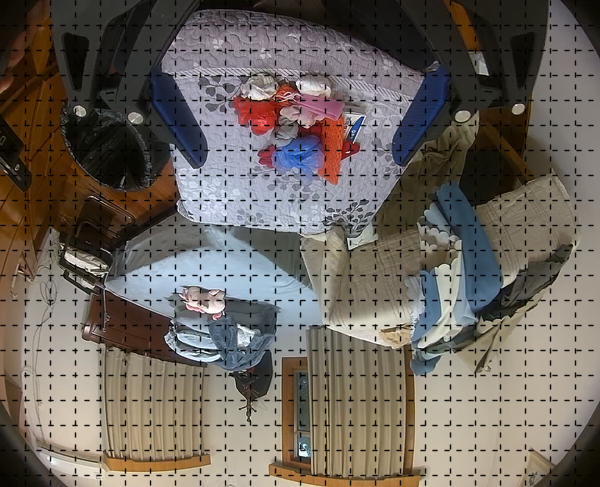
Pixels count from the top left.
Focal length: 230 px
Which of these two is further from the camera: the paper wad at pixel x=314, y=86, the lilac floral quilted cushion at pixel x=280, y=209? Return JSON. {"result": "lilac floral quilted cushion"}
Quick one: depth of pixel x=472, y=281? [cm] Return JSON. {"result_cm": 49.0}
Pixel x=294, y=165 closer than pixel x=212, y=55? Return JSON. {"result": false}
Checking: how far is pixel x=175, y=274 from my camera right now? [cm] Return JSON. {"result_cm": 119.3}
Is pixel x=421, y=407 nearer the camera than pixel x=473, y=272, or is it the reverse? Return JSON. {"result": "pixel x=473, y=272"}
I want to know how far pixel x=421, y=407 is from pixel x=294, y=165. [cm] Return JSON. {"result_cm": 266.9}
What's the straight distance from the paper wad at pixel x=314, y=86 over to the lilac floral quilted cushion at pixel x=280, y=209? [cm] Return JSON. {"result_cm": 39.6}
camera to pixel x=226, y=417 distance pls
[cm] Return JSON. {"result_cm": 234.0}
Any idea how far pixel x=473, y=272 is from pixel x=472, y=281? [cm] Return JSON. {"result_cm": 2.6}
